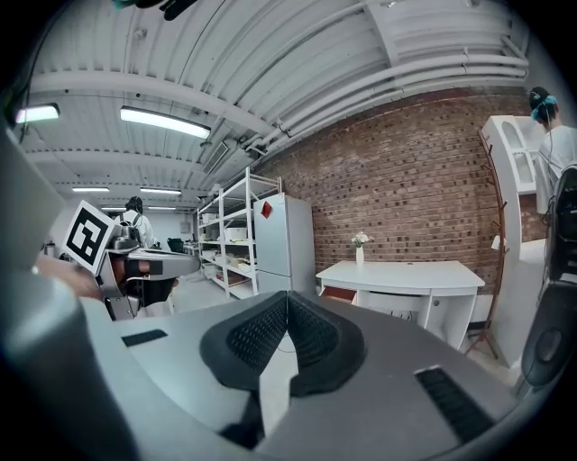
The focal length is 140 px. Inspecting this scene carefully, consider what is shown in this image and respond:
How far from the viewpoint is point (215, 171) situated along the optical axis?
110.60 inches

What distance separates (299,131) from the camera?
5.404 ft

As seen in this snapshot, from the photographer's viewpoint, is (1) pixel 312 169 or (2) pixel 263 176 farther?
(2) pixel 263 176

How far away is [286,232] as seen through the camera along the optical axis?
1325mm

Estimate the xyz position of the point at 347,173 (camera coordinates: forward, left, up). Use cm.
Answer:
(148.1, -68.5, 64.5)

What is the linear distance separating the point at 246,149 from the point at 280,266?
199.9 centimetres

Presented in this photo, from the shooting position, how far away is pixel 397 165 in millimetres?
1111

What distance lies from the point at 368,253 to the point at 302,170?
4.666 feet

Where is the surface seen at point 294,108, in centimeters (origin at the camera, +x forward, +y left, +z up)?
(167.0, -7.4, 179.8)

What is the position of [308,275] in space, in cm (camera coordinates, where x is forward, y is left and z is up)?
(160.3, -23.5, -58.7)

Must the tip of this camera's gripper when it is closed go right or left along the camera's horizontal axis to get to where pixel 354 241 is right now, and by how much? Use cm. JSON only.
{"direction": "right", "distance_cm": 64.2}

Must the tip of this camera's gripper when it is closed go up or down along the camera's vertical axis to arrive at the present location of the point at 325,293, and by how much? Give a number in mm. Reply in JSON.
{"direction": "down", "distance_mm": 542}

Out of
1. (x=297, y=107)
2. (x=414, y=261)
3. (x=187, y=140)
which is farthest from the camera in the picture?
(x=187, y=140)

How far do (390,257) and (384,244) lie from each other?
154 millimetres

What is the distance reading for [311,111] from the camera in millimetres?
1321

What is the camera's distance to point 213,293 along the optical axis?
242.6cm

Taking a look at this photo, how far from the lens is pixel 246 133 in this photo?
2.120 m

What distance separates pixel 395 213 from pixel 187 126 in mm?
2645

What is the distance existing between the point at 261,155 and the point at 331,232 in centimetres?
189.2

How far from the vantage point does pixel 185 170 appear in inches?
109.40

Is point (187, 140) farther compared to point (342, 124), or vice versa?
point (187, 140)

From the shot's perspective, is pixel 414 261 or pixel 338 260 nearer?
pixel 414 261

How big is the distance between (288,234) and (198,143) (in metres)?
2.580

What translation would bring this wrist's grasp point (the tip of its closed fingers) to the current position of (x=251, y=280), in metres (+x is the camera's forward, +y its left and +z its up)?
(2.516, 0.772, -1.018)

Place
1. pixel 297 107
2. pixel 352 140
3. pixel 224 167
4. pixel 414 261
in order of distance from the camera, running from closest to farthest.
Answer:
pixel 414 261 → pixel 352 140 → pixel 297 107 → pixel 224 167

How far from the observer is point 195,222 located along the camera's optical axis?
534.7cm

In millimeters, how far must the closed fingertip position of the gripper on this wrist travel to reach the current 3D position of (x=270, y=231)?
1375
